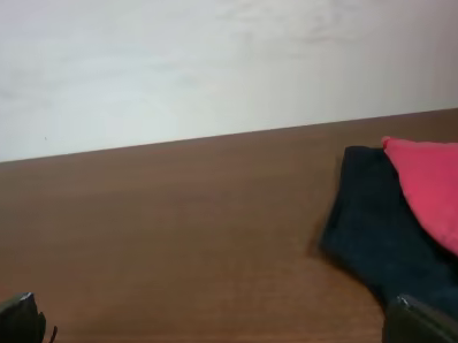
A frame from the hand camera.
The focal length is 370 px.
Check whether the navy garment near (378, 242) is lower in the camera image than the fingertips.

No

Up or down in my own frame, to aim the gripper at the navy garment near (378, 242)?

Down

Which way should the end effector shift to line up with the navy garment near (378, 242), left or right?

Right

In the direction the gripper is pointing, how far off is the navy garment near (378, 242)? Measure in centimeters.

20.6 centimeters

